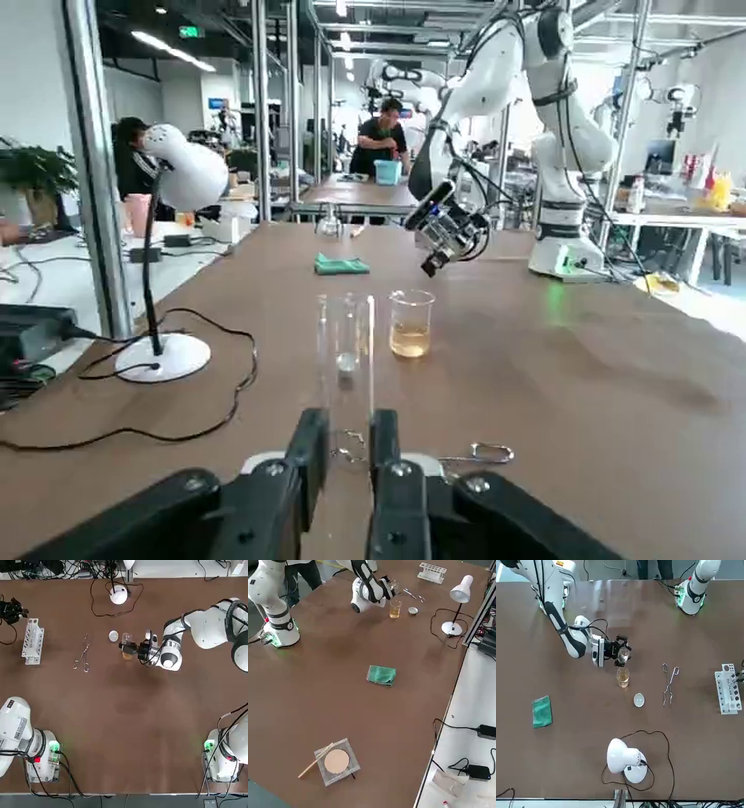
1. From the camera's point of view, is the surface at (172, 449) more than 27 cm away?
yep
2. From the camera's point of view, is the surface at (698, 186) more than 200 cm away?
yep
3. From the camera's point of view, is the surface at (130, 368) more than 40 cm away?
yep
